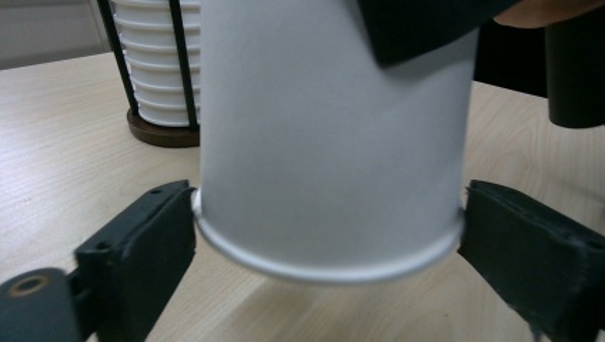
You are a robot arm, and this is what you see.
- Tell me if the spot at pixel [226, 232] is beyond 2 in from the camera.
(A) Yes
(B) No
- A
- Estimate depth: the spot at pixel [176, 184].
(A) 3.5 in
(B) 5.7 in
- A
- Find the real distance, not the image one, between the spot at pixel [117, 220] and the spot at pixel [96, 325].
(A) 0.9 in
(B) 1.3 in
(C) 2.7 in
(D) 1.8 in
- A
- I'd like to know the distance between the spot at pixel [53, 64] and the spot at pixel [64, 238].
(A) 42.6 in
(B) 14.3 in
(C) 24.7 in
(D) 8.3 in
- B
- Which one is less deep in the scene, the spot at pixel [117, 220] or the spot at pixel [53, 64]?
(A) the spot at pixel [53, 64]
(B) the spot at pixel [117, 220]
- B
- Which of these two is further from the camera: the spot at pixel [96, 325], the spot at pixel [156, 57]?
(A) the spot at pixel [156, 57]
(B) the spot at pixel [96, 325]
- A
- Give me the depth of the spot at pixel [64, 238].
(A) 13.2 in
(B) 6.8 in
- B
